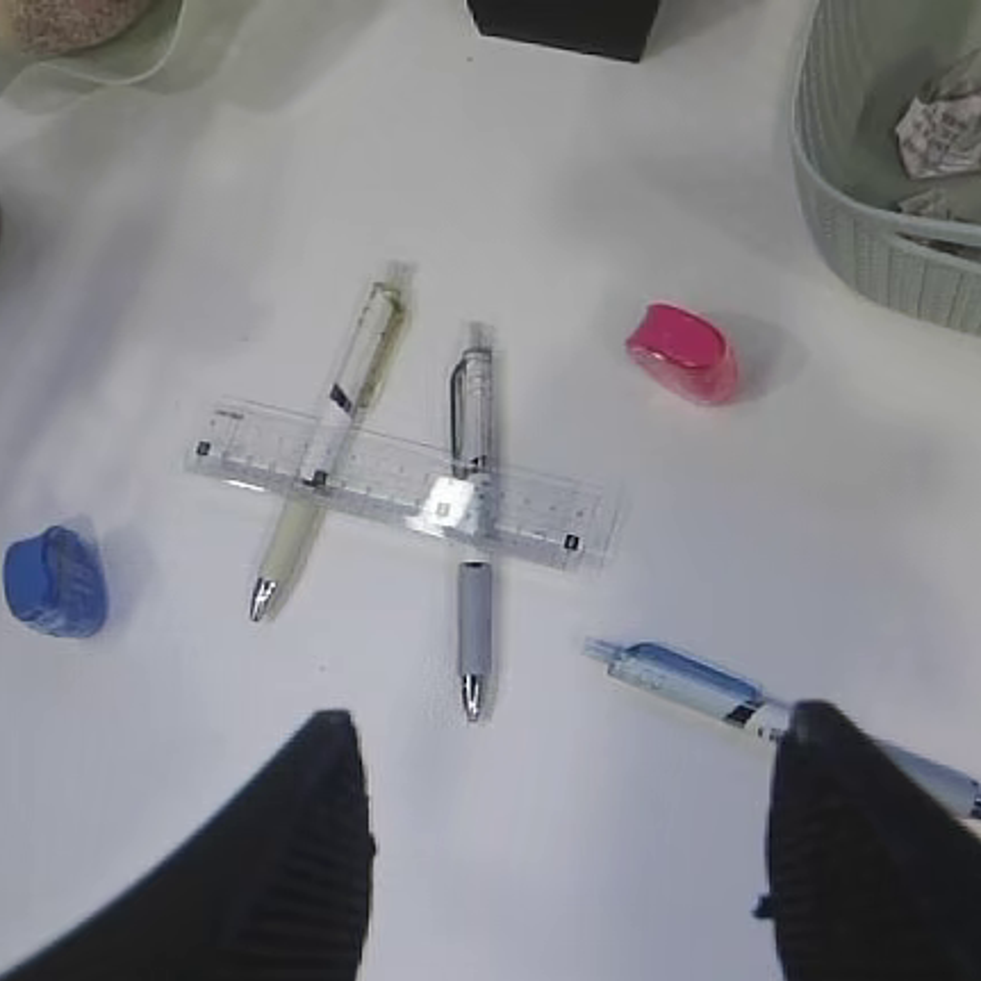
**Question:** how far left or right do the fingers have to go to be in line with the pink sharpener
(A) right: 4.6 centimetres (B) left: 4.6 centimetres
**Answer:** A

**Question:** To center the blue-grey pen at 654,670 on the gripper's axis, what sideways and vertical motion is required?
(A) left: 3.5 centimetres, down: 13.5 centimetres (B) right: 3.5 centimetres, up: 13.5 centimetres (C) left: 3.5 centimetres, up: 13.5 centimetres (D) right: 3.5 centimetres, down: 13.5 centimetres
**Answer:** D

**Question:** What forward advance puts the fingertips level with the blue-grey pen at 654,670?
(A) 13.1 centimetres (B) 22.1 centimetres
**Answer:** B

